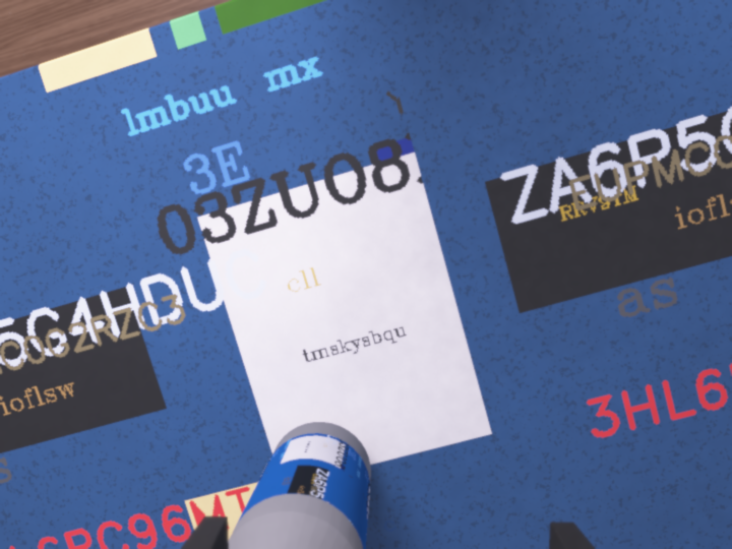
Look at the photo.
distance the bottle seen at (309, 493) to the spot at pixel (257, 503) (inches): 0.8
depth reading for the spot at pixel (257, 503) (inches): 7.7
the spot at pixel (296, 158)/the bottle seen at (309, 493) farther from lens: spot at pixel (296, 158)
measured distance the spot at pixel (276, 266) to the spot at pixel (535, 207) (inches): 5.5
